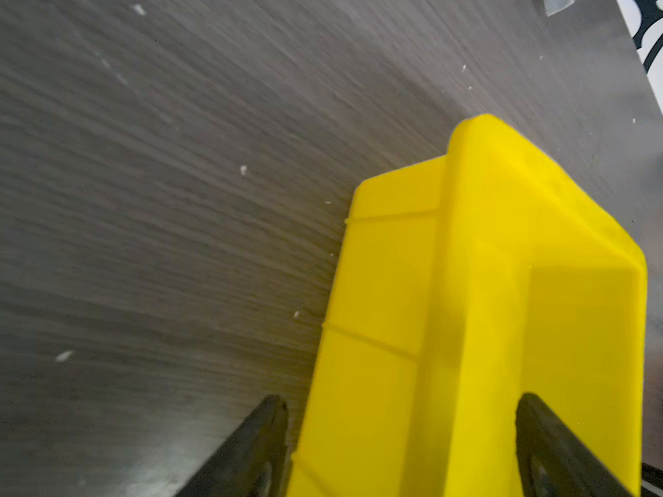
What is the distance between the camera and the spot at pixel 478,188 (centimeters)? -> Roughly 8.9 cm
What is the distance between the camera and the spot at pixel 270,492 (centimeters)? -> Roughly 9.2 cm
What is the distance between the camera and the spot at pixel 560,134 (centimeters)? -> Roughly 25.7 cm
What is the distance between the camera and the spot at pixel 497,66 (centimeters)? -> Roughly 20.8 cm
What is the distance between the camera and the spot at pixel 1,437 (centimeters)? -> Roughly 9.9 cm
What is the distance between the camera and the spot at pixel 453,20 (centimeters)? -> Roughly 18.4 cm
